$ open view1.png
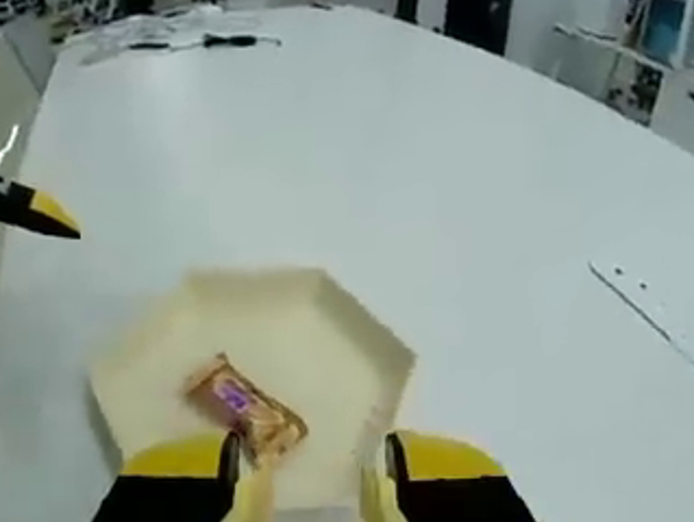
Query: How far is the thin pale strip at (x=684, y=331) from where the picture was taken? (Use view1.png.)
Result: Close to 0.380 m.
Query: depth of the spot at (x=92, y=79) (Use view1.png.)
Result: I'd estimate 0.861 m.
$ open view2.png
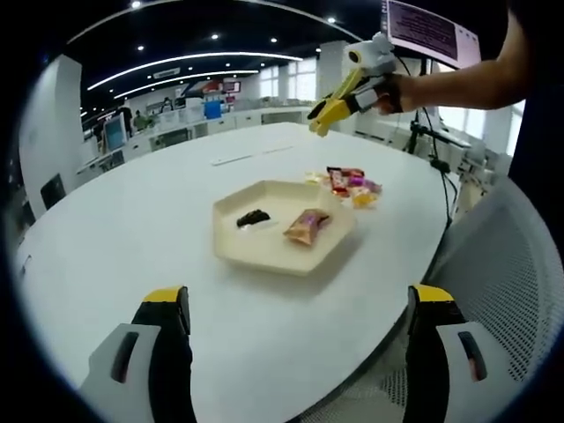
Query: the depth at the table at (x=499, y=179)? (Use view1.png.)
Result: Its depth is about 0.592 m.
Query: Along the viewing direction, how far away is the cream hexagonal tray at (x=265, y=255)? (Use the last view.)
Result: Roughly 0.234 m from the viewpoint.
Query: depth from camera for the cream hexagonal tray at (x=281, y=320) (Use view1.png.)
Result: The cream hexagonal tray at (x=281, y=320) sits about 0.362 m away.
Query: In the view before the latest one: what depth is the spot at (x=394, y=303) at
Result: Looks like 0.396 m.
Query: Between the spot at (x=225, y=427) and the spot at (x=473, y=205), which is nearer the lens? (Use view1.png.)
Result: Going with the spot at (x=225, y=427).
